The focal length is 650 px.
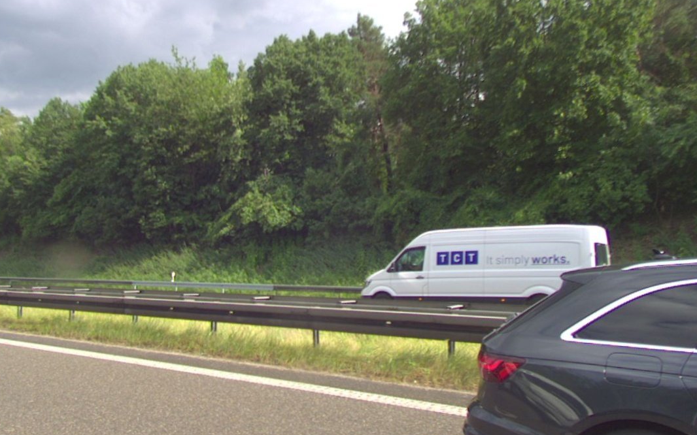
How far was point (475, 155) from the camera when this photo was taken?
129 feet

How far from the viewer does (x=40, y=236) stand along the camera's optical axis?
57.1 m

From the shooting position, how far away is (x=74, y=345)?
10.7 meters

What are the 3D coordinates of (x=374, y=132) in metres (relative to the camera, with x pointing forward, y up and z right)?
(51.95, 6.43, 1.82)

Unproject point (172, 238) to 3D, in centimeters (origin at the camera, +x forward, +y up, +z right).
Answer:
(5078, -156, -1403)

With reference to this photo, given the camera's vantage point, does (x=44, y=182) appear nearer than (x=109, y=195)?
No

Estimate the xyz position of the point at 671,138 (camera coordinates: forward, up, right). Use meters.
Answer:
(32.28, 3.39, 14.26)

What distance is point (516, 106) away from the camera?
115 feet

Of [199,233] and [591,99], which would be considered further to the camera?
[199,233]

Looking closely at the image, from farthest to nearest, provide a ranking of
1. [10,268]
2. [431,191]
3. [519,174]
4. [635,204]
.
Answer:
[10,268]
[431,191]
[519,174]
[635,204]

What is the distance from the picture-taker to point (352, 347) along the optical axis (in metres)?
9.48

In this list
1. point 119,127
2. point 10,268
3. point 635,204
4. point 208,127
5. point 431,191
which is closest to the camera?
point 635,204

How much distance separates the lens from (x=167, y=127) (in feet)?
162

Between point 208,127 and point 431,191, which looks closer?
point 431,191

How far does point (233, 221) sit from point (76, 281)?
1513 centimetres

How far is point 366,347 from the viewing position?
32.8ft

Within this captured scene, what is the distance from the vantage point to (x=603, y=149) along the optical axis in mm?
35001

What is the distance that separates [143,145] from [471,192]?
80.3ft

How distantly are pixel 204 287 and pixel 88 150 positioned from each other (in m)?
20.7

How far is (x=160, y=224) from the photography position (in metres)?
50.9

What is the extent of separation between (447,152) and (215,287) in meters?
16.6

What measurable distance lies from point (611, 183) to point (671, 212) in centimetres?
393

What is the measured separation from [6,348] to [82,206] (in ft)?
161
